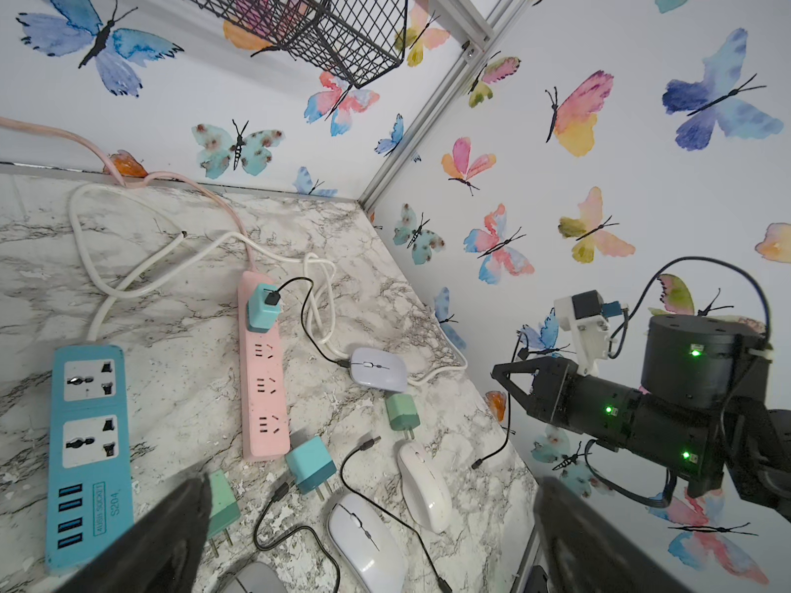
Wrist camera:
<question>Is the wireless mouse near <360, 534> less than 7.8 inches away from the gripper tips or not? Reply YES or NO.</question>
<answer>NO</answer>
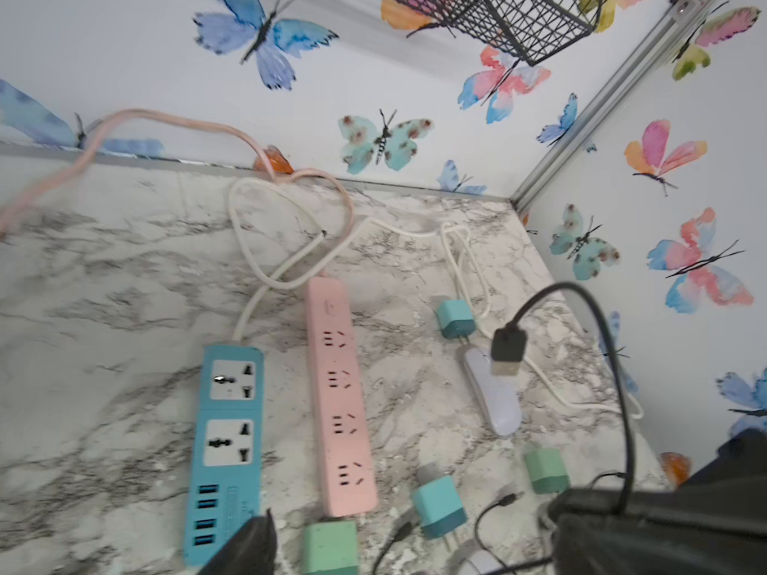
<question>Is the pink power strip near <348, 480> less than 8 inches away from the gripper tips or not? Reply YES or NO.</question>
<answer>NO</answer>
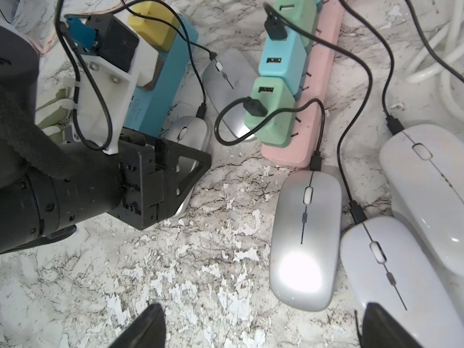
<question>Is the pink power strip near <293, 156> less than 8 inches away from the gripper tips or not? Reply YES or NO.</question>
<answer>YES</answer>
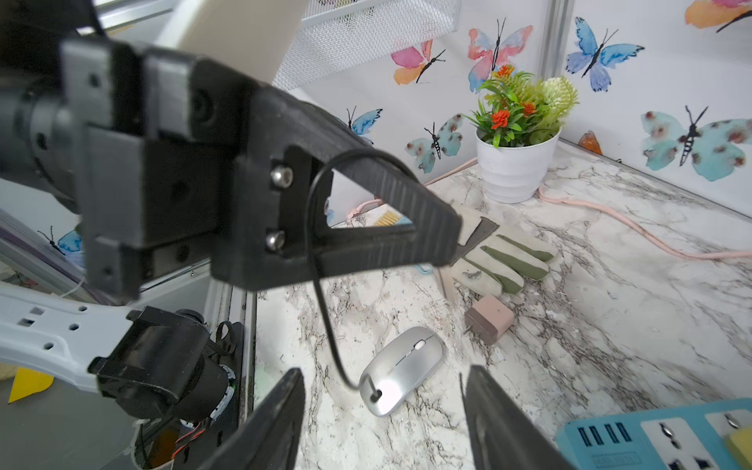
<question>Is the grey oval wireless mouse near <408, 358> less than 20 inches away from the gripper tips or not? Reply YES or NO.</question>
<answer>YES</answer>
